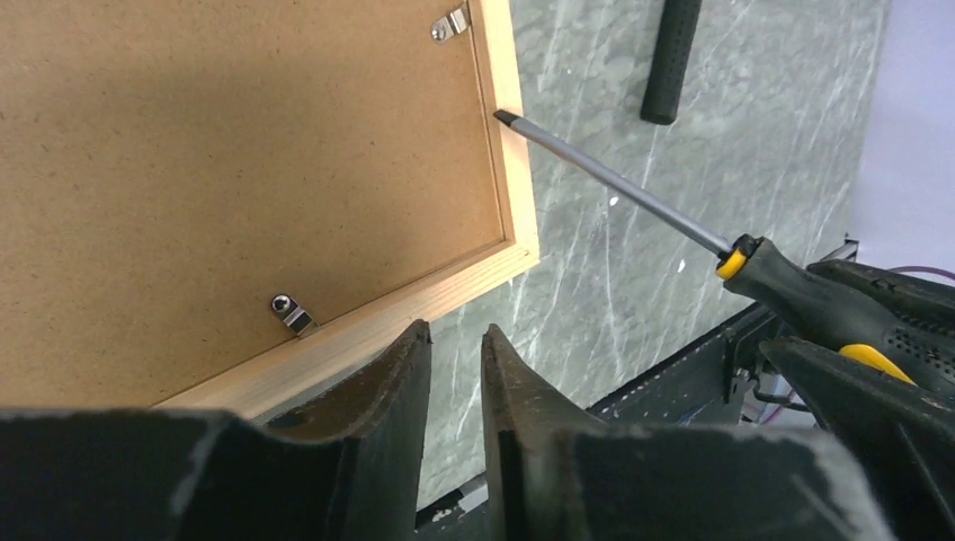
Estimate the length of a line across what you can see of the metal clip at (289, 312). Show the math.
Real size ≈ 1.8 cm
Edges: (274, 297), (310, 333)
Apparent size = √((310 − 274)² + (333 − 297)²) = 51 px
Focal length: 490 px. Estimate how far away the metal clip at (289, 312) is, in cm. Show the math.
Distance = focal length × real size / apparent size = 490 × 1.8 / 51 = 17.3 cm
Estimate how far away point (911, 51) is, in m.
0.575
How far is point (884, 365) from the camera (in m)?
0.139
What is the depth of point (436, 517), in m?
0.250
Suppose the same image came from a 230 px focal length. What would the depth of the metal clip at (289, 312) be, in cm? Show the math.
Distance = focal length × real size / apparent size = 230 × 1.8 / 51 = 8.1 cm
